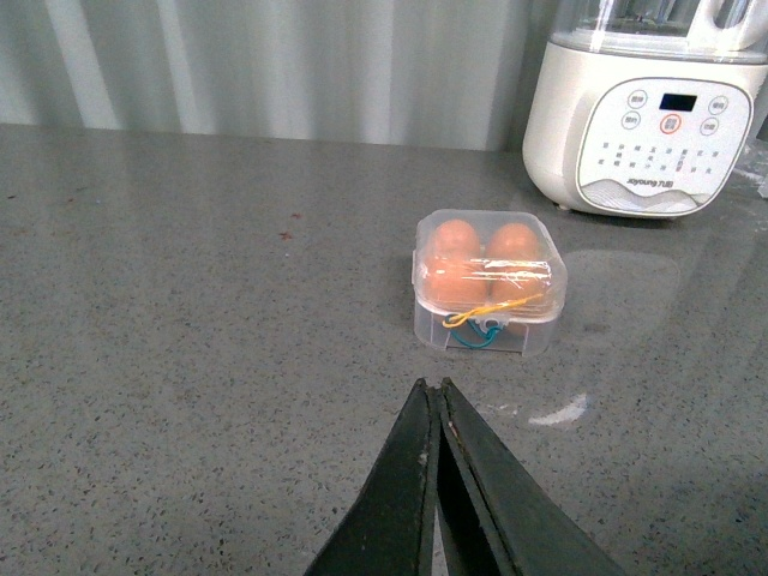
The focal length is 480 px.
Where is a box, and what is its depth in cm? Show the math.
Position in the image: (489, 276)
Endpoints: (411, 275), (566, 286)
Span in pixels = √((566 - 411)² + (286 - 275)²) = 155 px
True span ≈ 10.1 cm
Depth = focal length × true span / span in pixels = 480 × 10.1 / 155 = 31.3 cm
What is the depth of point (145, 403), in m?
0.27
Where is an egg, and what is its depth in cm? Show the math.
Position in the image: (454, 239)
Endpoints: (430, 238), (478, 238)
Span in pixels = 478 - 430 = 48 px
True span ≈ 3.5 cm
Depth = focal length × true span / span in pixels = 480 × 3.5 / 48 = 35.0 cm
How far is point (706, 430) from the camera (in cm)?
27.8
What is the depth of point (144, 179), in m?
0.58
